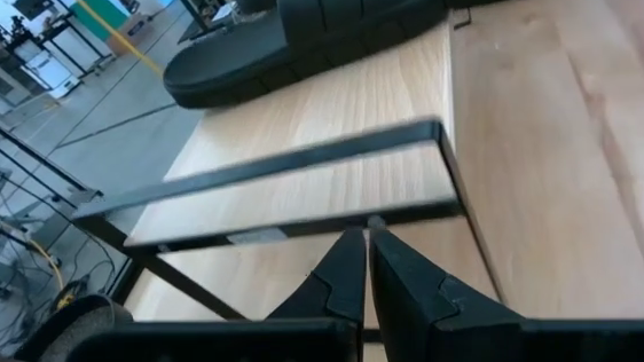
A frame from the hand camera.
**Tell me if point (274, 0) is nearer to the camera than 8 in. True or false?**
False

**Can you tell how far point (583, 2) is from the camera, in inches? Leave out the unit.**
15.6

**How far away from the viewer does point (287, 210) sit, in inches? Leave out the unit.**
6.5

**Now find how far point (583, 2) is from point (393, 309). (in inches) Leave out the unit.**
18.7

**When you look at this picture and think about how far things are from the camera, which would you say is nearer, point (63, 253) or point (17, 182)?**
point (63, 253)

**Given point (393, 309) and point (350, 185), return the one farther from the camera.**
point (350, 185)

